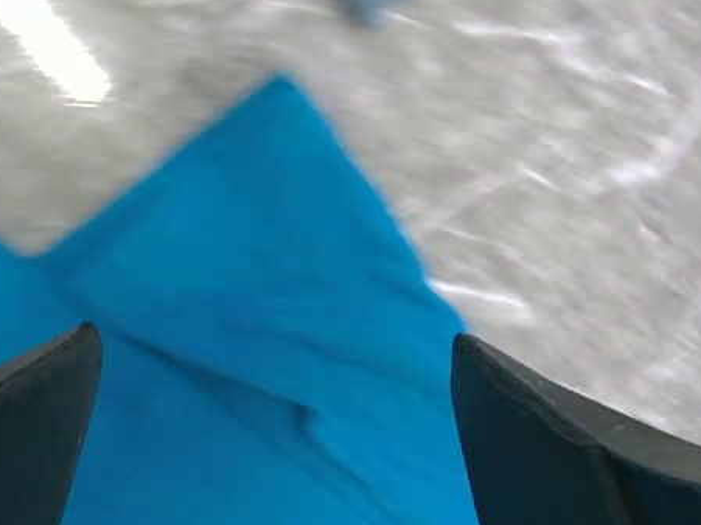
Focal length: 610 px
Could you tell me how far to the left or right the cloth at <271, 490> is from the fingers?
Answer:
Left 0.3 inches.
